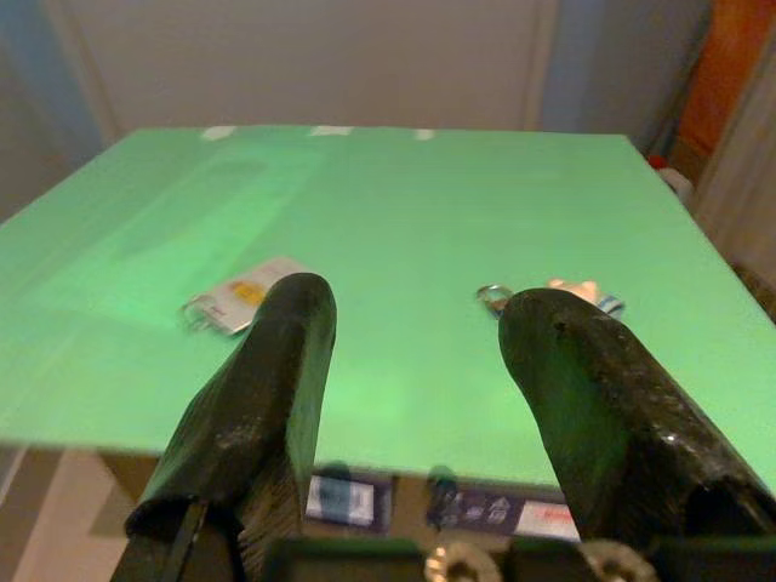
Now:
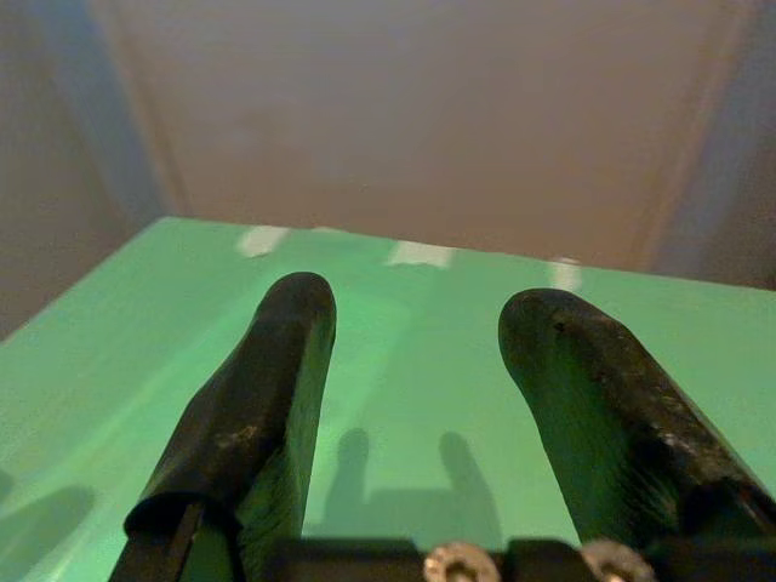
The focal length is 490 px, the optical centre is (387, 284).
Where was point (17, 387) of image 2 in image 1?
[116, 202]
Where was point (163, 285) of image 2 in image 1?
[188, 161]
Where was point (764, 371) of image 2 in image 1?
[535, 175]
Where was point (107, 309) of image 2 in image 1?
[156, 172]
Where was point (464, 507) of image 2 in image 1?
[377, 222]
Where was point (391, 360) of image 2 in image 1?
[336, 180]
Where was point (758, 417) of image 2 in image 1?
[526, 189]
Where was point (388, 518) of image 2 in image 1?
[339, 227]
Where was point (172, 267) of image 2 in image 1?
[192, 153]
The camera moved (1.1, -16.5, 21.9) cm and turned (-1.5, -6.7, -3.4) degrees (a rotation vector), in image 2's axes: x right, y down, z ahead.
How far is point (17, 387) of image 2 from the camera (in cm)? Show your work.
Same point in image 1: (116, 202)
Lens distortion: small
Without the rotation = (116, 202) rotated by (1.5, 6.7, 3.4) degrees = (191, 180)
Parallax in y = 180 - 387 = -207 px
Pixels from centre = 180 - 284 = -104 px
Depth = (focal length × move down - pixels from centre × move ahead) / parallax = (490 × (-16.5) - (-104) × 21.9) / (-207) = (-8085 - (-2277.6)) / (-207) = -5807.4 / (-207) = 28.1 cm
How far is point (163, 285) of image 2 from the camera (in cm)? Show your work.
Same point in image 1: (188, 161)
Lens distortion: small
Without the rotation = (188, 161) rotated by (1.5, 6.7, 3.4) degrees = (258, 143)
Parallax in y = 143 - 285 = -142 px
Pixels from centre = 143 - 284 = -141 px
Depth = (focal length × move down - pixels from centre × move ahead) / parallax = (490 × (-16.5) - (-141) × 21.9) / (-142) = (-8085 - (-3087.9)) / (-142) = -4997.1 / (-142) = 35.2 cm
